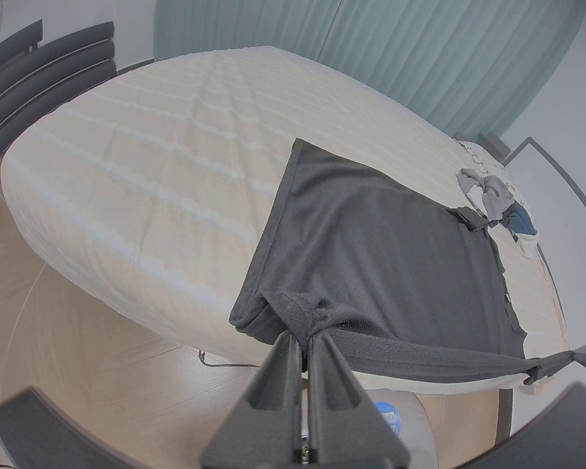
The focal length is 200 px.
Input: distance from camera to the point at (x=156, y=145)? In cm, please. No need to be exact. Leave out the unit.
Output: 24
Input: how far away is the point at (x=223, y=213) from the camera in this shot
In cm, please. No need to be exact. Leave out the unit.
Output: 22
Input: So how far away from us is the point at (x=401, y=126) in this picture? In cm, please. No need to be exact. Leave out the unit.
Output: 66
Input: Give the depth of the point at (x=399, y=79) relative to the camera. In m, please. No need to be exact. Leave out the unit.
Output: 1.12
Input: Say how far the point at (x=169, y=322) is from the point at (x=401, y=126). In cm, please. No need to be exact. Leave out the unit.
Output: 92
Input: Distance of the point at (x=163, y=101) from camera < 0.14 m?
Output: no
